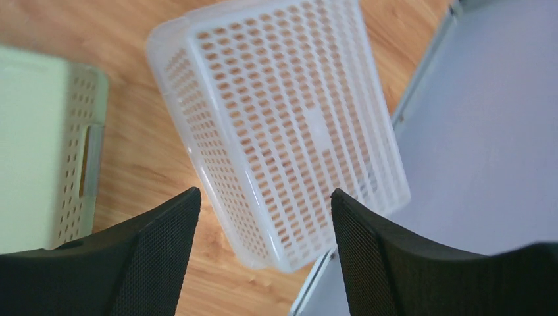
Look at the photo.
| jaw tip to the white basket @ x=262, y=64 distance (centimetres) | 17.1 |
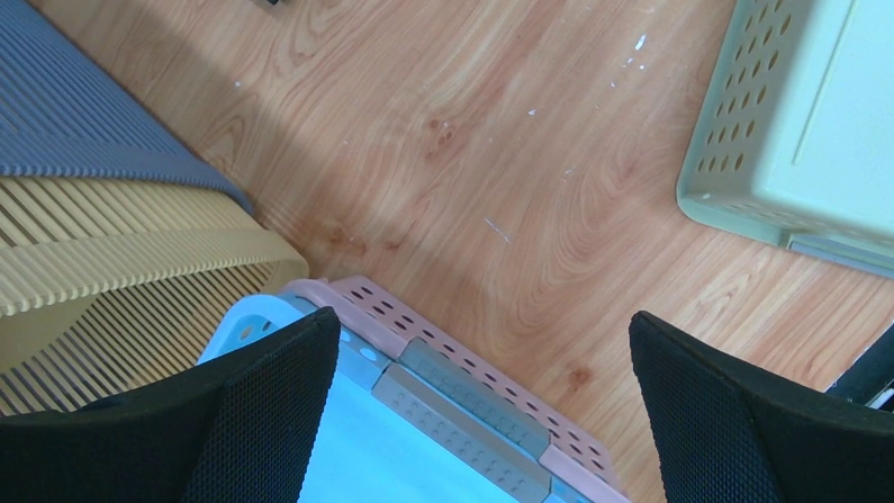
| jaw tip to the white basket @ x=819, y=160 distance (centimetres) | 14.9 |
